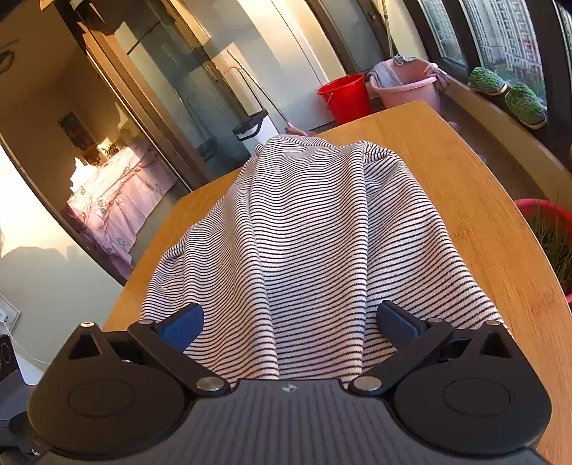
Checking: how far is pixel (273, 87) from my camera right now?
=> 173.7cm
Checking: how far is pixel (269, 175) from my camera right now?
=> 27.1cm
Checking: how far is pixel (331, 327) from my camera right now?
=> 14.6cm
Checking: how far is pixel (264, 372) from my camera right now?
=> 13.0cm
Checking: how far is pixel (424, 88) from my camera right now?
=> 105.4cm
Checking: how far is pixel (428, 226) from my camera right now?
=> 16.5cm
